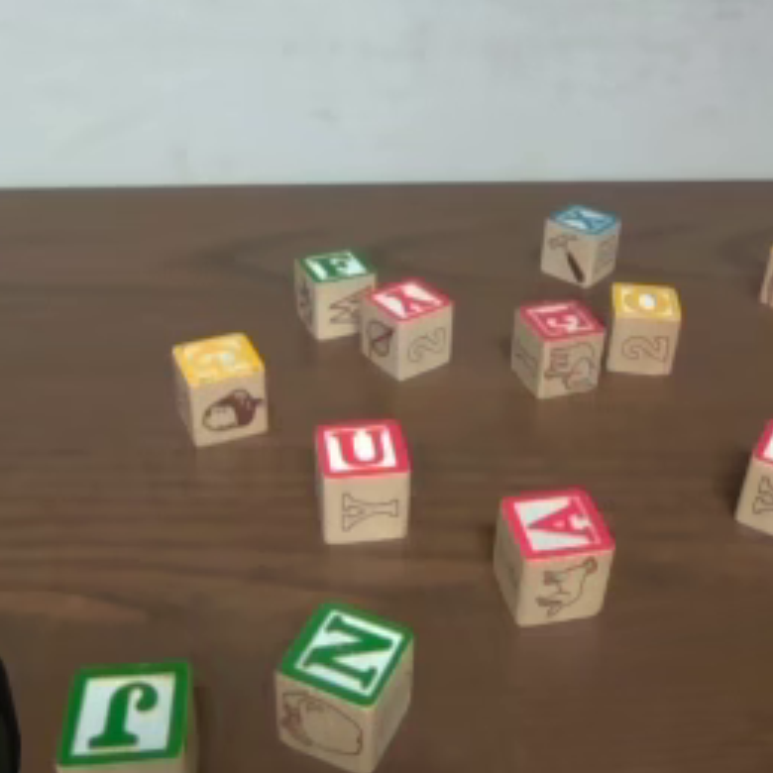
A vertical partition drawn in the image halfway between the yellow block @ <218, 361> and the cube @ <554, 548> splits the picture in two. Which part holds the yellow block @ <218, 361>: right or left? Answer: left
To move the view from the cube @ <554, 548> over to the yellow block @ <218, 361>, should the camera pan left or right? Answer: left
